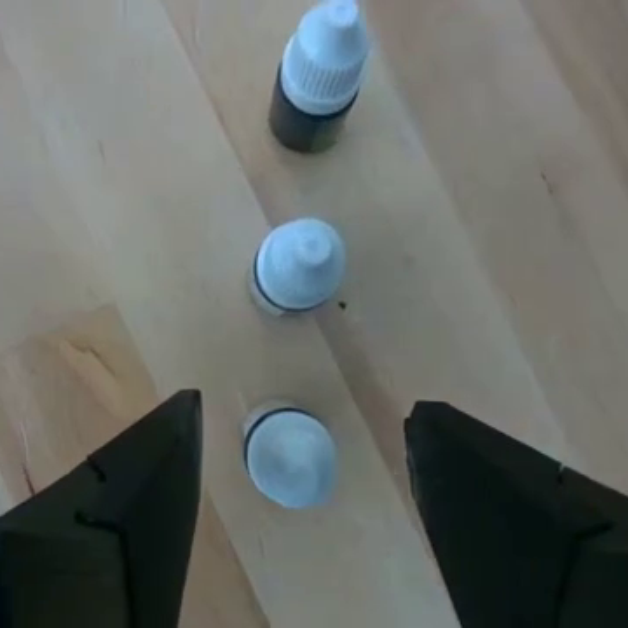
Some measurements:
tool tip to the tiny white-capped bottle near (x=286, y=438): 0.8cm
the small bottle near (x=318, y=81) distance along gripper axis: 2.8cm
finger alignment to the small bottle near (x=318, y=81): right: 0.2cm / up: 6.2cm
